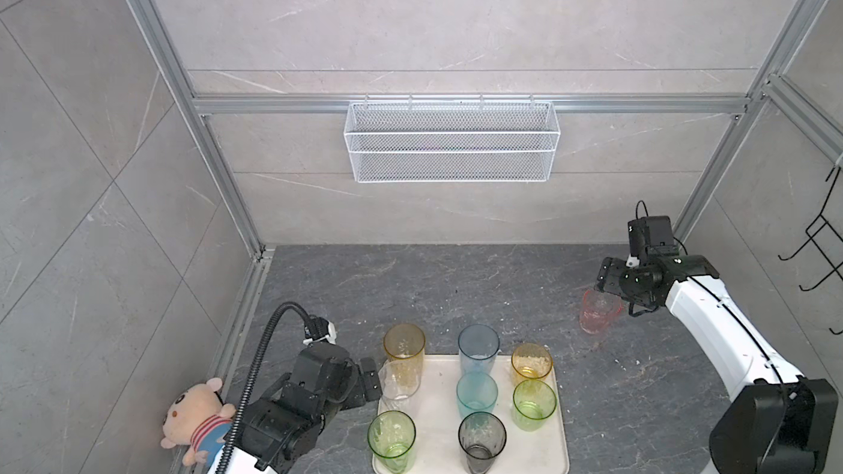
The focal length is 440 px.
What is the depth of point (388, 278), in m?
1.165
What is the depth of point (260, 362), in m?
0.502
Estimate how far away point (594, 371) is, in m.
0.991
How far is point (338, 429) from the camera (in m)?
0.900
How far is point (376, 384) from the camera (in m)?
0.689
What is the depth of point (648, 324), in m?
1.069
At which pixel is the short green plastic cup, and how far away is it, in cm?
(532, 400), 91.9 cm
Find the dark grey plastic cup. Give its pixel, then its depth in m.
(483, 437), 0.719 m
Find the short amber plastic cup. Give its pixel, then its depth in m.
(530, 362), 0.971 m
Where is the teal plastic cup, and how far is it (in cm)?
(475, 391), 91.7 cm
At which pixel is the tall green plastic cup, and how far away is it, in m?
(391, 441), 0.851 m
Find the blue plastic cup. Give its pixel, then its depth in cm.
(480, 342), 90.3 cm
